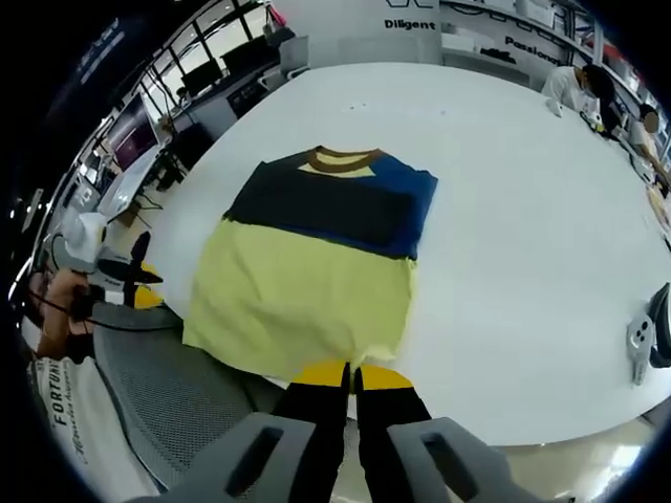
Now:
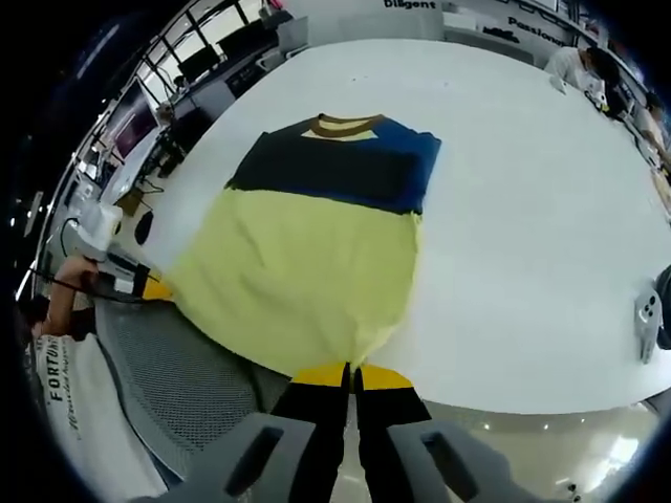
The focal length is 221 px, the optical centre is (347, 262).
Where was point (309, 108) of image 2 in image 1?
[307, 137]
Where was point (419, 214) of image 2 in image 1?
[414, 260]
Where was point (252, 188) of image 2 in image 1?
[249, 221]
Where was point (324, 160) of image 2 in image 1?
[321, 197]
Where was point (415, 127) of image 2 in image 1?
[412, 164]
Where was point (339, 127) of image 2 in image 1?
[336, 161]
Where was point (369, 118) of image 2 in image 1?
[367, 153]
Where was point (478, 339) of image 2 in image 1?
[467, 378]
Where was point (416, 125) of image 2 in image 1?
[412, 160]
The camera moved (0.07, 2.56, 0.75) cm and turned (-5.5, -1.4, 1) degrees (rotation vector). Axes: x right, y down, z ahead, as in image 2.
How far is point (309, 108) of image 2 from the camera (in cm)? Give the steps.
In image 1: (307, 137)
Lens distortion: too large to triangulate
Depth by eye ≈ 39.7 cm
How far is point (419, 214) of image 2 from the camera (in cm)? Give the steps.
In image 1: (414, 260)
Lens distortion: small
Without the rotation = (414, 260) rotated by (5.5, 1.4, -1) degrees = (420, 237)
Disparity in y = 237 − 214 = 23 px
Pixels from centre = 237 − 262 = -25 px
Depth = (focal length × move down − pixels from centre × move ahead) ÷ disparity = (221 × 2.56 − (-25) × 0.75) ÷ 23 = (565.76 − (-18.75)) ÷ 23 = 584.51 ÷ 23 = 25.4 cm
